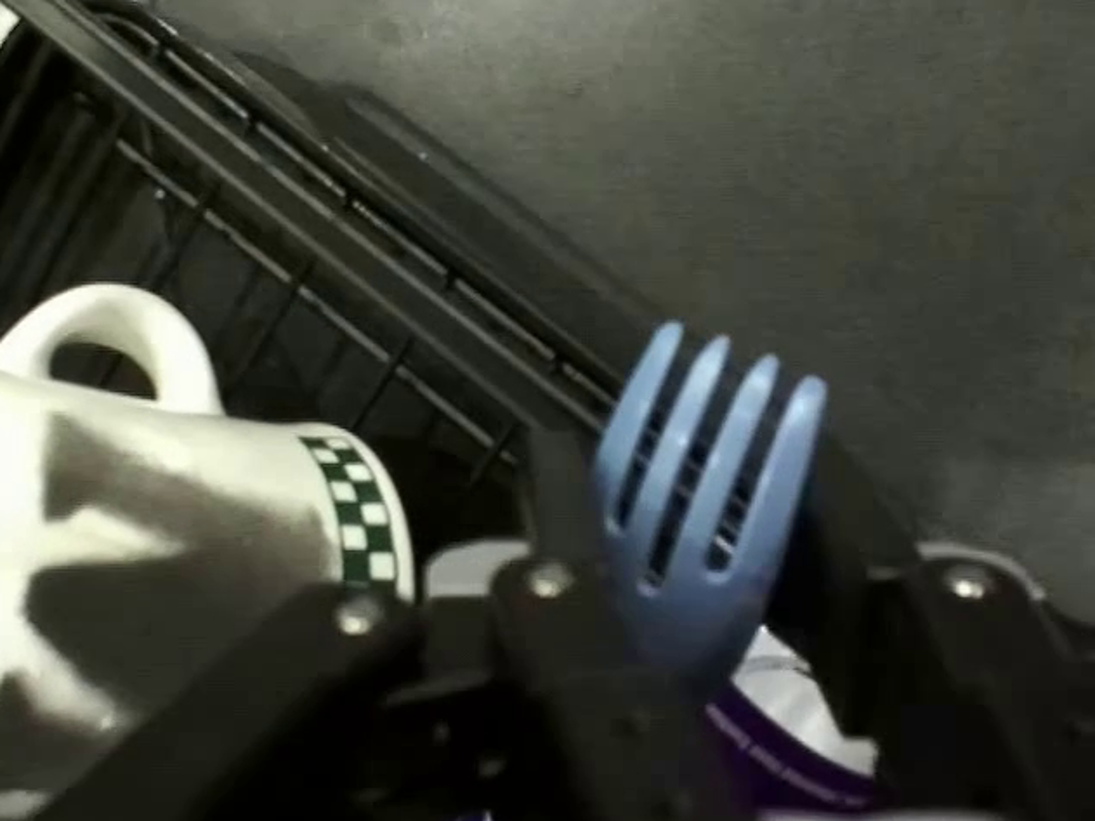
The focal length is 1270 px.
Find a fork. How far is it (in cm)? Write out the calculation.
Location: (691, 599)
Edge pixels: (594, 476), (788, 538)
Size in pixels = √((788 - 594)² + (538 - 476)²) = 204 px
Actual size ≈ 2.5 cm
Depth = focal length · actual size / size in pixels = 1270 · 2.5 / 204 = 15.6 cm
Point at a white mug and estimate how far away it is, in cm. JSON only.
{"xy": [66, 530], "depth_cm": 20.0}
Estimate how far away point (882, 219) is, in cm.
27.0
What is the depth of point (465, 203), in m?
0.304
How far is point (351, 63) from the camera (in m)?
0.312
